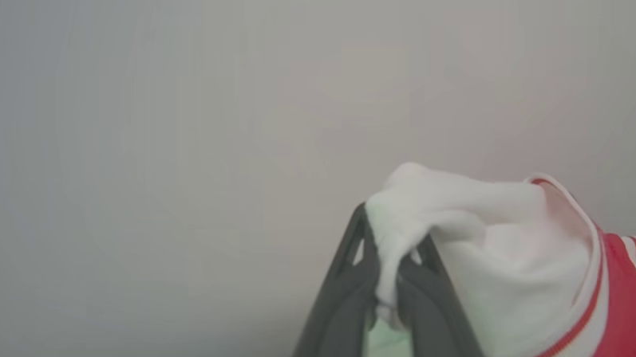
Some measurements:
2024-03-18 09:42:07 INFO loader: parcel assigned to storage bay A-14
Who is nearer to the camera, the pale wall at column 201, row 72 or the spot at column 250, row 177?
The nearer one is the pale wall at column 201, row 72.

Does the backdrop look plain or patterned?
Plain, with no pattern

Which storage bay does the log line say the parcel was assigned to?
The parcel was assigned to storage bay A-14.

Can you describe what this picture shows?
A dark gripper is holding up a piece of white fabric with red parts in front of a plain, pale grey background.

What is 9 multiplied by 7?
63

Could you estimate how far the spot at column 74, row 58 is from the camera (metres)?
Around 0.279 m.

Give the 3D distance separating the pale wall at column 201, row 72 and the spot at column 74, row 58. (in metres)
I get 0.081 m.

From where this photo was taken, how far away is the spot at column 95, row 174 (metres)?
About 0.338 m.

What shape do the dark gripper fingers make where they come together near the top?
A narrow upside-down V

